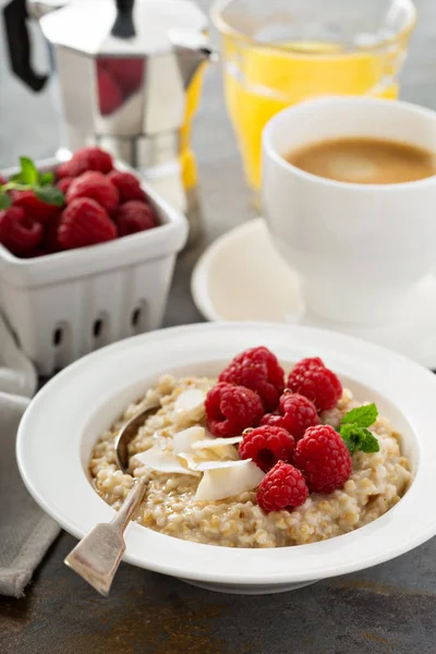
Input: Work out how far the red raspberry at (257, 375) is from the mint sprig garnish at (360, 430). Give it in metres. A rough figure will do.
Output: 0.05 m
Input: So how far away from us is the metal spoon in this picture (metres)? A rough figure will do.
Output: 0.59 m
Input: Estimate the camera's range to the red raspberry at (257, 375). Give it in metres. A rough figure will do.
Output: 0.67 m
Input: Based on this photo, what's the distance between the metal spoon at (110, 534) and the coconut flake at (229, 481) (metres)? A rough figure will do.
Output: 0.06 m
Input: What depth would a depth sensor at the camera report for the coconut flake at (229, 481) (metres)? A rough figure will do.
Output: 0.63 m
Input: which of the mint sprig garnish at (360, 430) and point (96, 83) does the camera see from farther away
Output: Point (96, 83)
